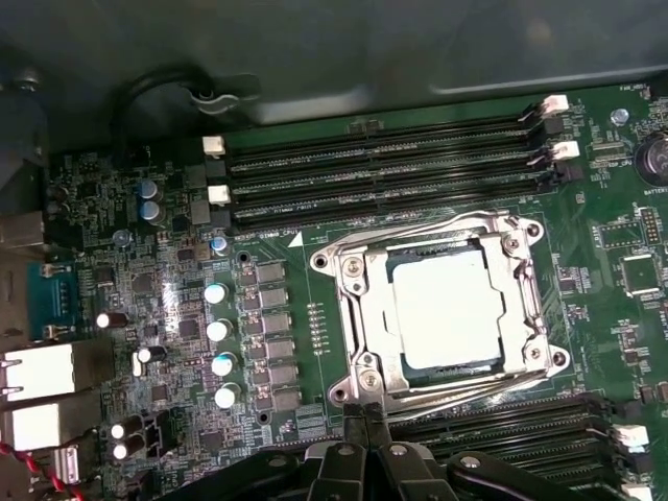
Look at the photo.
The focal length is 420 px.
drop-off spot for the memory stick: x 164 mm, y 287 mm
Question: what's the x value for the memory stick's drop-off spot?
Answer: the x value is 164 mm.

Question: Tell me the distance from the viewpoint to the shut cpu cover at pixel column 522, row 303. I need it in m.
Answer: 0.172 m

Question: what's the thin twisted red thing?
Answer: it's a red wire.

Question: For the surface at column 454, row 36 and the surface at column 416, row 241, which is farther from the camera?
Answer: the surface at column 416, row 241

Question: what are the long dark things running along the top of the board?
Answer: memory slots

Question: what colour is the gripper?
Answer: the gripper is black.

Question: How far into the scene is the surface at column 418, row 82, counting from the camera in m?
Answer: 0.170 m

